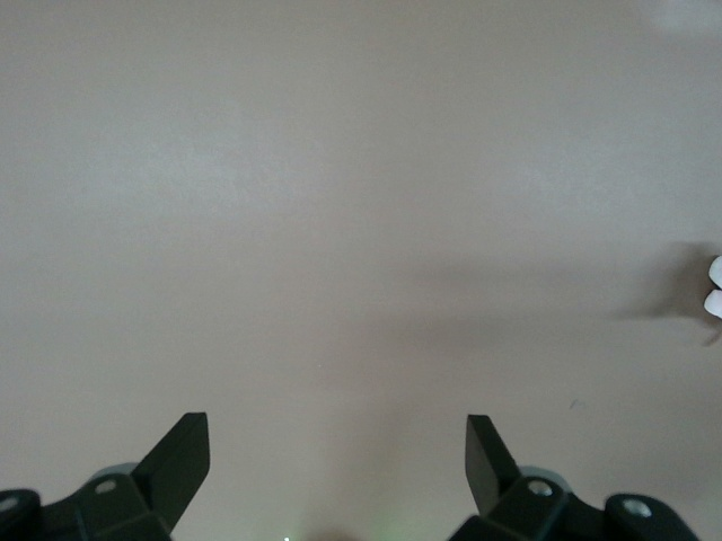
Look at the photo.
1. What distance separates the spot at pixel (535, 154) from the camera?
approx. 0.645 metres
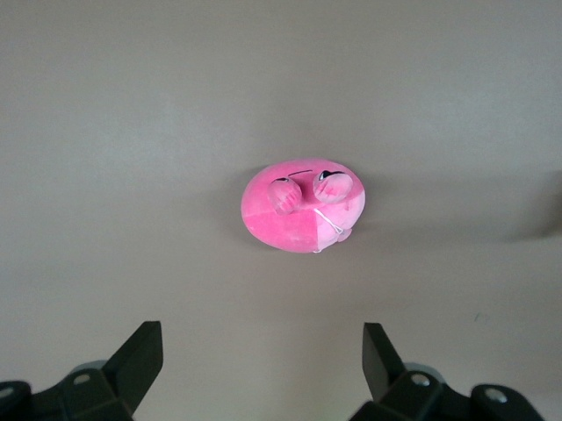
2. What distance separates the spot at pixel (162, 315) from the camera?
approx. 0.639 metres
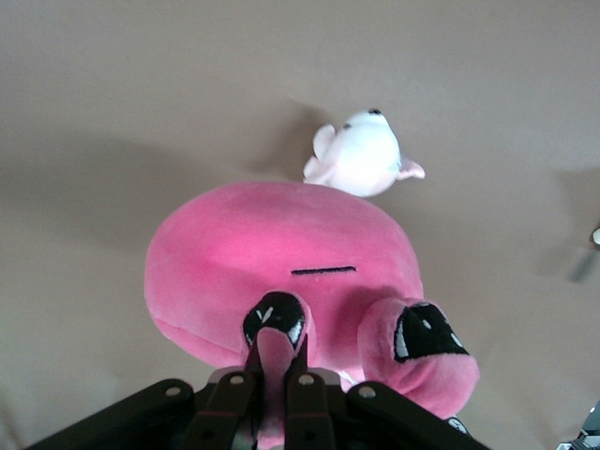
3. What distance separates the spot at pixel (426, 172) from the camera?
approx. 0.662 metres
